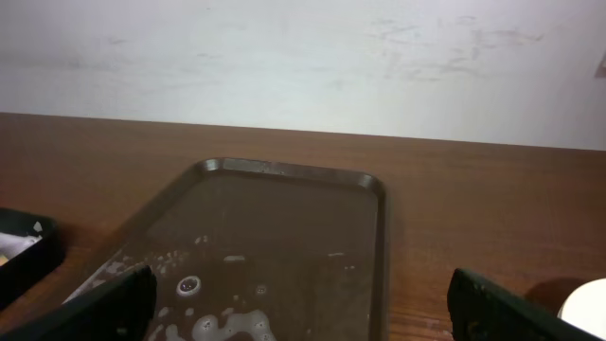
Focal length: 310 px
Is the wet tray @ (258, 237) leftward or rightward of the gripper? The answer is left.
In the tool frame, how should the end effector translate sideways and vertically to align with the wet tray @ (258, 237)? The gripper should go 51 mm to the left and 150 mm down.
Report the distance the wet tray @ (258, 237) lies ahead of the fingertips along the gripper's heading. Roughly 222 mm ahead of the tips.
